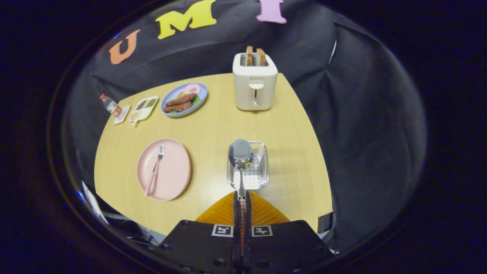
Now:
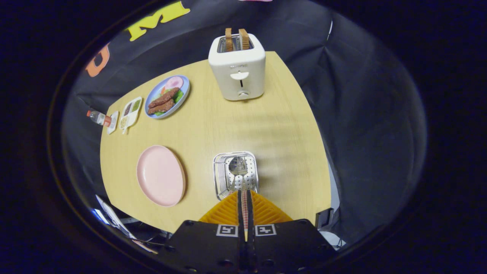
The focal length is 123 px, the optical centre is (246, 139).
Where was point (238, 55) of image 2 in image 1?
[256, 69]
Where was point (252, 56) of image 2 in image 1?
[267, 72]
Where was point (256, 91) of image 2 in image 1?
[266, 103]
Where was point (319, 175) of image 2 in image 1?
[319, 179]
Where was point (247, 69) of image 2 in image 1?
[262, 81]
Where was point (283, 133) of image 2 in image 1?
[287, 140]
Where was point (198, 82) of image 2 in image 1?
[214, 92]
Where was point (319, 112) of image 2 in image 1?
[318, 133]
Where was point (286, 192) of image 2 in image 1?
[289, 194]
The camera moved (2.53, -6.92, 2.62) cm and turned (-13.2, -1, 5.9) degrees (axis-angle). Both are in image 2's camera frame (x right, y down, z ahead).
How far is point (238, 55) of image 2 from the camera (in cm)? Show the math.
In image 1: (256, 69)
Lens distortion: too large to triangulate
Estimated depth ≈ 19.2 cm
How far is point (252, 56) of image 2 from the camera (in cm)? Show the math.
In image 1: (267, 72)
Lens distortion: too large to triangulate
Estimated depth ≈ 18.9 cm
